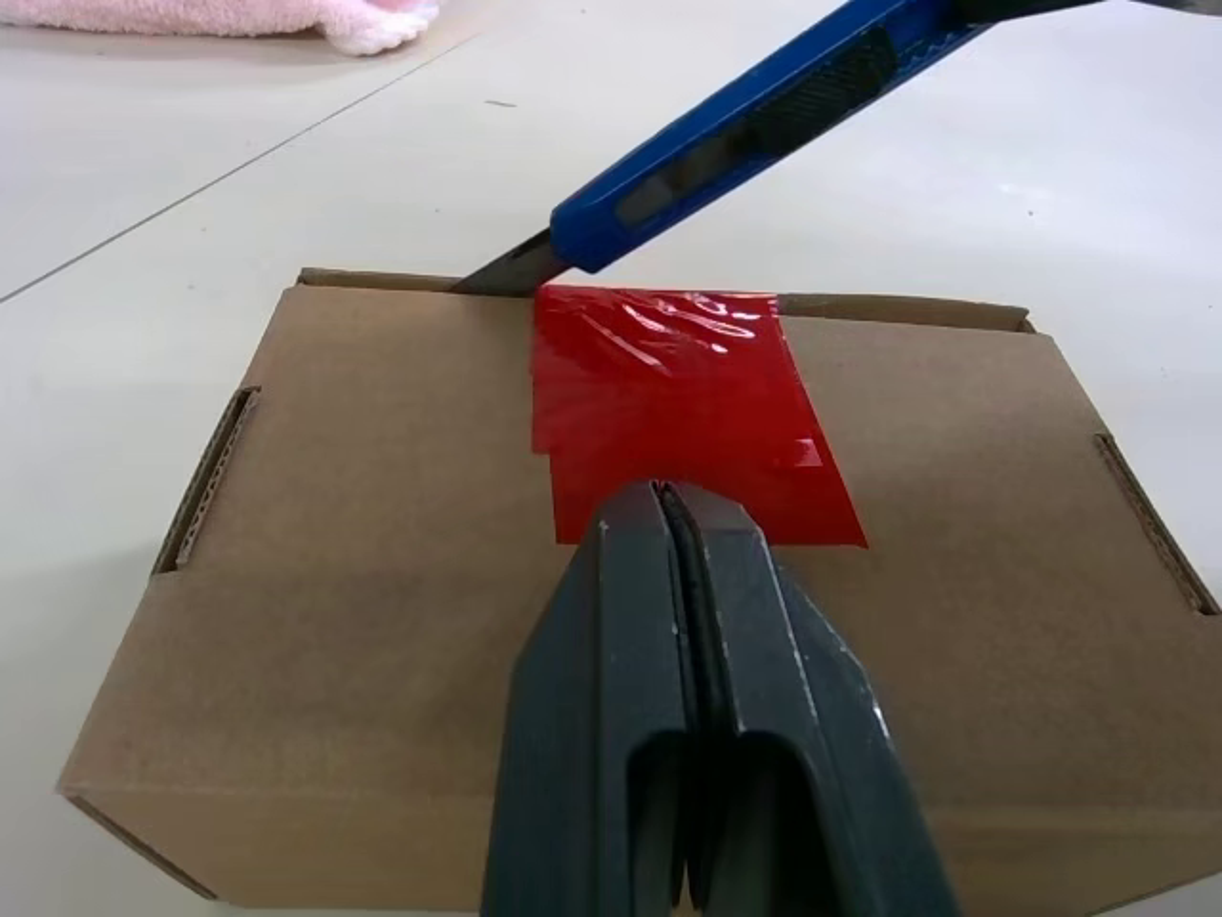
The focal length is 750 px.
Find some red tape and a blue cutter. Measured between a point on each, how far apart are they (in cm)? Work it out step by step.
Red tape: pixel (678, 409), depth ≈ 12.3 cm
Blue cutter: pixel (764, 125), depth ≈ 11.2 cm
Offset in the image plane ≈ 4.4 cm
Depth offset = 12.3 − 11.2 = 1.1 cm
Straight-line distance = √(offset in the image plane² + depth offset²) = √(4.4² + 1.1²) = 4.5 cm
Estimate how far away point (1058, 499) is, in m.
0.114
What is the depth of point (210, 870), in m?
0.099
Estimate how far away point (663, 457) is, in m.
0.116
